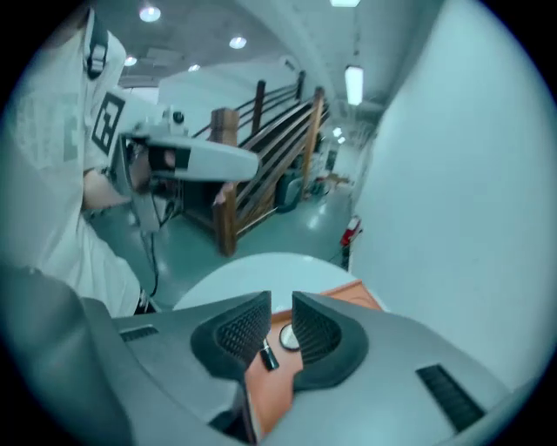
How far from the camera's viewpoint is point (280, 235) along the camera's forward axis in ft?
6.225

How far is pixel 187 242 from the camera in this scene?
1.380 meters

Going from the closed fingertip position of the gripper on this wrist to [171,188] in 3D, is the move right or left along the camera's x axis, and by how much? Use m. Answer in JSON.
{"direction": "left", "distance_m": 0.130}

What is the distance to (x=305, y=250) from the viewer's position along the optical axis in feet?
5.668

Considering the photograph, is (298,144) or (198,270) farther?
(298,144)

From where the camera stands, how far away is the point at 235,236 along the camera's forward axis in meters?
1.319

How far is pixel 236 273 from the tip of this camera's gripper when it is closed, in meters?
0.255

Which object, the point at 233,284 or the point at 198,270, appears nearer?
the point at 233,284

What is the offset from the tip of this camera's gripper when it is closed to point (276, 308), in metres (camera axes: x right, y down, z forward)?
(-0.007, 0.132, 0.162)

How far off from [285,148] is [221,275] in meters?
1.853

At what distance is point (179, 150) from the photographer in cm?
8.2

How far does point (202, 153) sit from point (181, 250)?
163.4 cm

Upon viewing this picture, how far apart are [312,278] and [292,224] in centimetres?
184.5

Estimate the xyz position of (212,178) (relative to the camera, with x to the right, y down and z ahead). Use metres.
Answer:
(-0.063, -0.044, 0.107)

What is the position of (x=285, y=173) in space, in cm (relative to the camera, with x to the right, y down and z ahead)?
(4.6, -88.6, 211.8)

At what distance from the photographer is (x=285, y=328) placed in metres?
0.203

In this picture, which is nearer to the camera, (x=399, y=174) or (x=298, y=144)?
(x=399, y=174)

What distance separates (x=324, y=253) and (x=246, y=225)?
3.645 feet

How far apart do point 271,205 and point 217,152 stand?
2.120 m

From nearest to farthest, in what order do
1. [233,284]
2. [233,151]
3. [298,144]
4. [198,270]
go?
[233,151] → [233,284] → [198,270] → [298,144]

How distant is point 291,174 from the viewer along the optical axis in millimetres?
2138

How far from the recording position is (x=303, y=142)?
229.6 cm

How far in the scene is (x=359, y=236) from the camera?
1.489 m

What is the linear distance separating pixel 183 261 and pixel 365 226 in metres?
2.046

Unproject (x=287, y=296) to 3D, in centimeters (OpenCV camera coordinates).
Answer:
(1.3, 17.0, 29.9)

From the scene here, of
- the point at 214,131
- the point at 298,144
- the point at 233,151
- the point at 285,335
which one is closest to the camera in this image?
the point at 233,151

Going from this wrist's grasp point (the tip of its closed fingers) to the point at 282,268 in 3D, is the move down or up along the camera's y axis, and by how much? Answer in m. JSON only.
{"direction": "down", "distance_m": 0.065}
